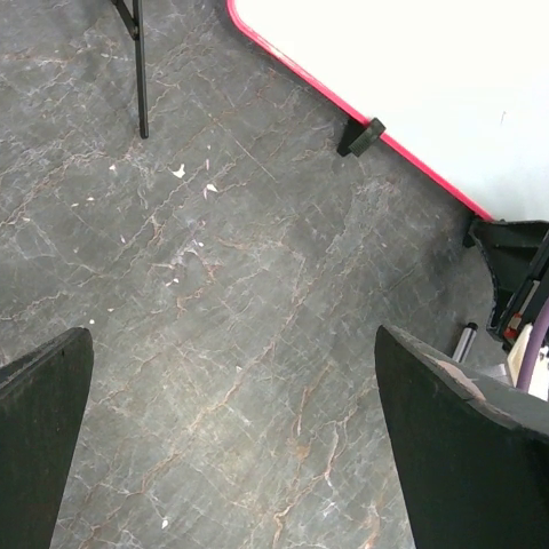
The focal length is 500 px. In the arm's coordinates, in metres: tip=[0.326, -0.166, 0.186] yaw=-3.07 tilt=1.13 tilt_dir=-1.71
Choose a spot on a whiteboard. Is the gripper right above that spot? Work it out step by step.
Whiteboard: pixel (538, 100)
Spot straight below the gripper: (117, 359)
Gap right in the image ≈ 0.307 m
Gap up in the image ≈ 0.203 m
Image right, in the arm's axes = (cos(yaw), sin(yaw)) = (cos(-3.07), sin(-3.07)) = (-0.997, -0.072)
Image up, in the arm's axes = (-sin(yaw), cos(yaw)) = (0.072, -0.997)
Move = gap right × image right + gap up × image up = 0.307 × (-0.997, -0.072) + 0.203 × (0.072, -0.997) = (-0.291, -0.224) m
Target = tip + move = (0.326, -0.166) + (-0.291, -0.224) = (0.035, -0.390) m
Distance to move = √((-0.291)² + (-0.224)²) = 0.367 m
Lined up (within 0.02 m)? 0.367 ≥ 0.02, so no
